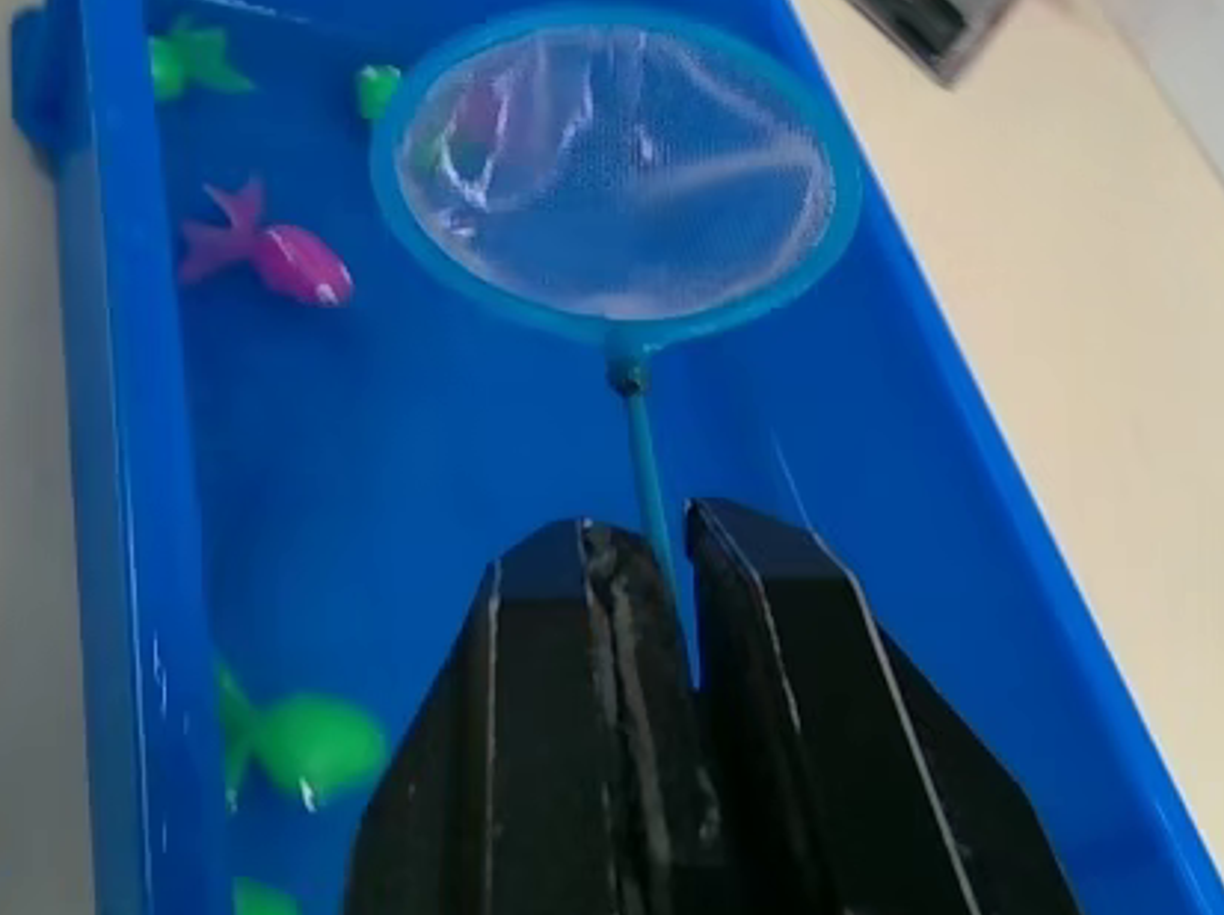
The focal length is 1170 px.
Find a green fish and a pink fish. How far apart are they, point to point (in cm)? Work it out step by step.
Green fish: at (188, 57), depth ≈ 28.5 cm
Pink fish: at (288, 256), depth ≈ 26.0 cm
Gap across the image ≈ 6.1 cm
Depth gap = 28.5 − 26.0 = 2.5 cm
Distance = √(gap across the image² + depth gap²) = √(6.1² + 2.5²) = 6.6 cm
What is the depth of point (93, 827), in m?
0.198
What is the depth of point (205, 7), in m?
0.294
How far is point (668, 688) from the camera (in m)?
0.069
